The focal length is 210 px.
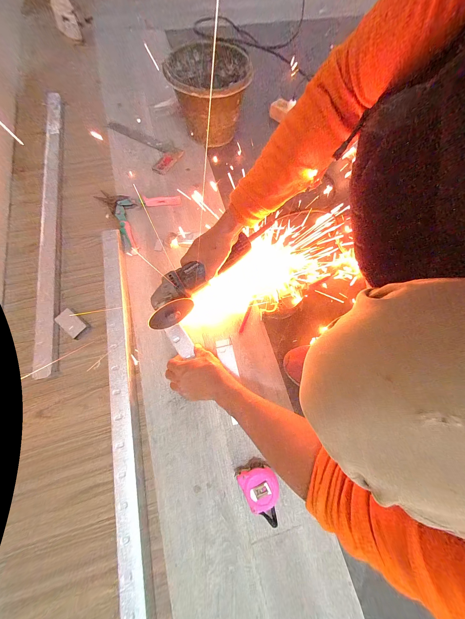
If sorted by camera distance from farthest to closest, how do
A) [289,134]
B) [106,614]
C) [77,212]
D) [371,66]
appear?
[77,212] > [106,614] > [289,134] > [371,66]

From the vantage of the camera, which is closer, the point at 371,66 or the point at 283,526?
the point at 371,66

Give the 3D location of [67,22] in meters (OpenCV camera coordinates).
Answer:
(-0.623, -1.087, 0.810)

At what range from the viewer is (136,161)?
2.192 feet

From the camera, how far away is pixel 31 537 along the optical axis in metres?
0.380

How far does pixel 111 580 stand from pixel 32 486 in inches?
8.56

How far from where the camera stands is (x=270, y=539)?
0.392 metres

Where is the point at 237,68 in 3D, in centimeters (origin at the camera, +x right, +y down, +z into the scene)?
(1.7, -75.0, 66.6)

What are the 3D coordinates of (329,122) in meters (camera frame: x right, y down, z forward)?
(0.132, -0.254, 0.292)

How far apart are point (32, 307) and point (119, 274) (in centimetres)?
22.4

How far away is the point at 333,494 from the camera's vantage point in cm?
21.5

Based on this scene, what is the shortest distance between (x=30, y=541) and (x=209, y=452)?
0.336 meters

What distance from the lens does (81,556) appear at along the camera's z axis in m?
0.375

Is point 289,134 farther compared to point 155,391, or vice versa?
point 155,391

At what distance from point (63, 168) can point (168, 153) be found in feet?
1.056

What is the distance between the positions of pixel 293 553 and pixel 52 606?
413mm

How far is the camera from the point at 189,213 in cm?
64.6

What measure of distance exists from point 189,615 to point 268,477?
0.822 ft

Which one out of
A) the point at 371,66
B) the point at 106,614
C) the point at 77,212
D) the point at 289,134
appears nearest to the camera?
the point at 371,66

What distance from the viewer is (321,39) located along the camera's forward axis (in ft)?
3.393

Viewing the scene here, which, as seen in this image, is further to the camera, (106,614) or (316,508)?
(106,614)

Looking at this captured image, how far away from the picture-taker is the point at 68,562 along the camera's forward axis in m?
0.372

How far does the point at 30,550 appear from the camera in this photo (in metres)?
0.374
